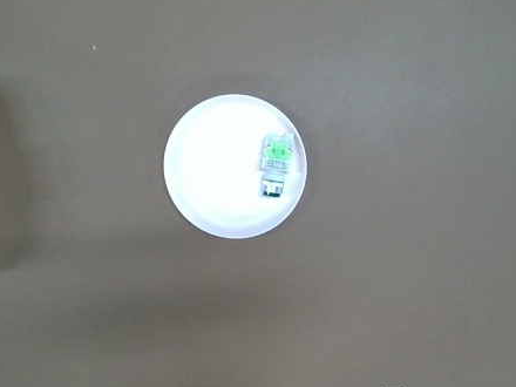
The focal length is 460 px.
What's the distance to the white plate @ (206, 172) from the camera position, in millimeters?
about 598 mm

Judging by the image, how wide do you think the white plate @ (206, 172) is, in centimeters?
about 18.4 cm

